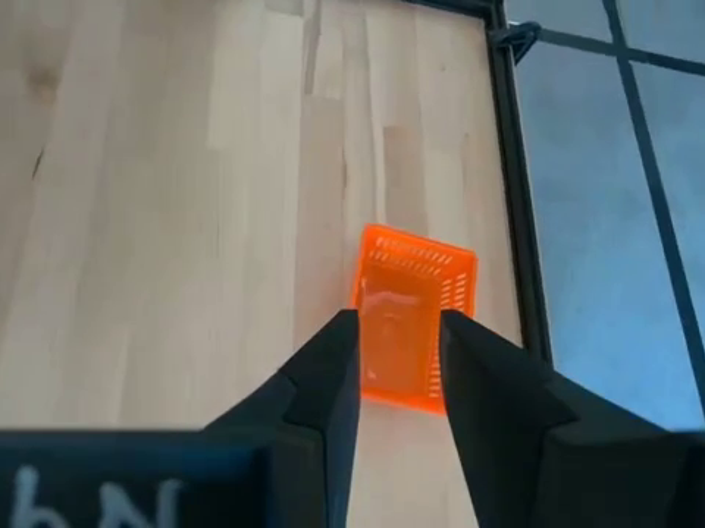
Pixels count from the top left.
Operator: Does the end effector need a leftward or rightward shift to align with the orange basket located at (416, 272)?
A: right
B: left
Robot: A
Operator: Robot, how far forward along the gripper's pointing direction is the orange basket located at (416, 272) from your fingertips?
A: 35.2 cm
B: 52.7 cm
C: 23.4 cm
D: 79.1 cm
Robot: A
